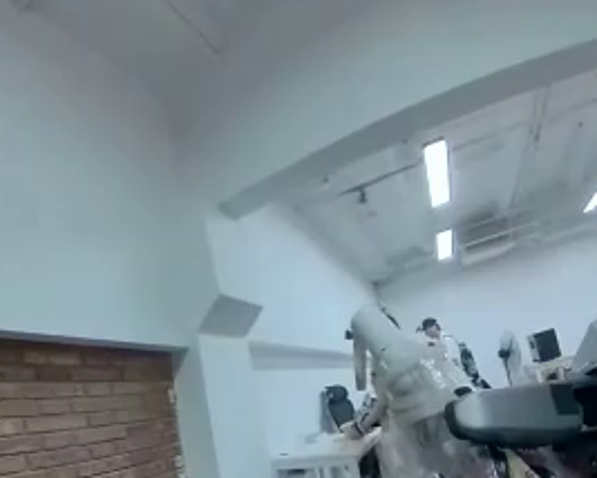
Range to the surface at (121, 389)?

1.16 metres

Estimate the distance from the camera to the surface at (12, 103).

1.09 metres

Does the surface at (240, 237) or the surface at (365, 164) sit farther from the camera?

the surface at (365, 164)

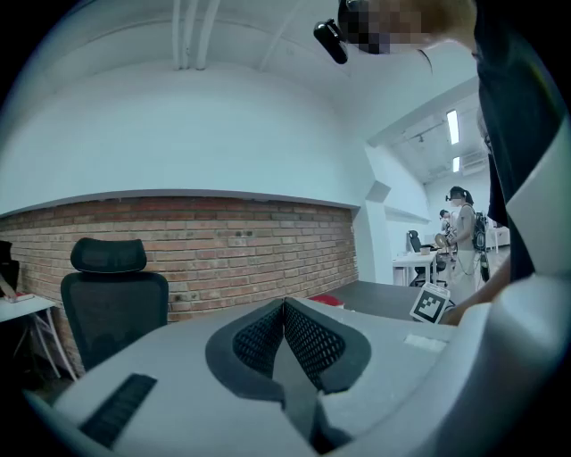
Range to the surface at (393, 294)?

0.62 metres

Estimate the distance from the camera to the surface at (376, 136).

1.15 metres

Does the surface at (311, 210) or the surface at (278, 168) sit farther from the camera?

the surface at (311, 210)

